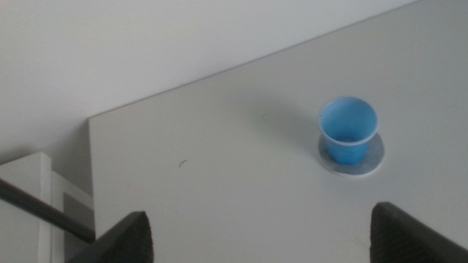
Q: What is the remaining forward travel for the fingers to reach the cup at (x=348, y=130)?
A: 14.3 in along the approach axis.
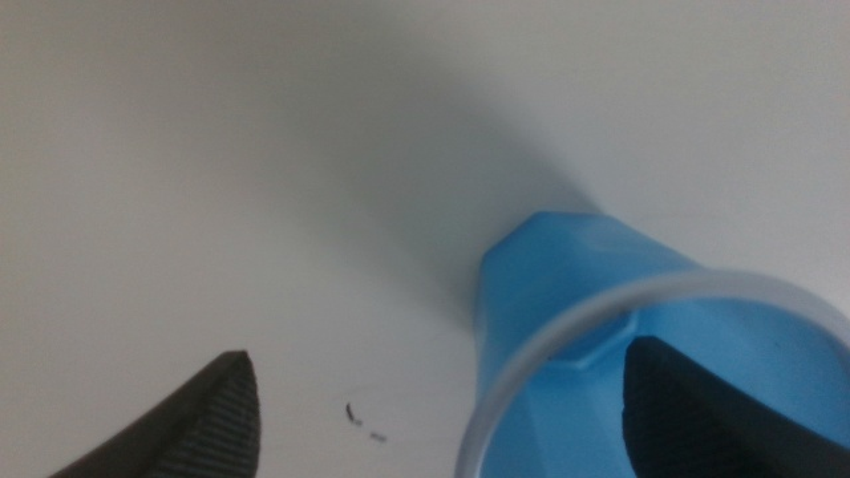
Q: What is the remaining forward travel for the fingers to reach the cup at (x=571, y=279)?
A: 2.1 in along the approach axis.
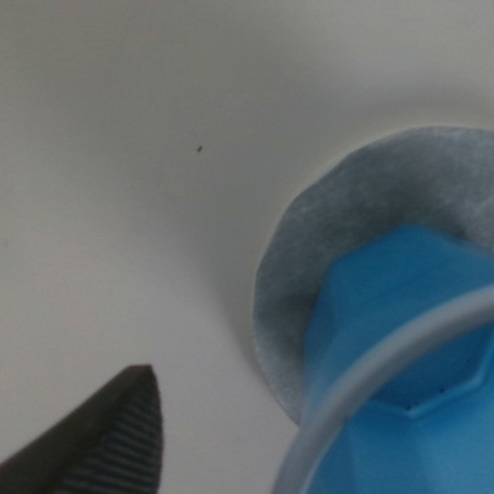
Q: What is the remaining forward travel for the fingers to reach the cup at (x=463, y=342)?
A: 1.3 in along the approach axis.
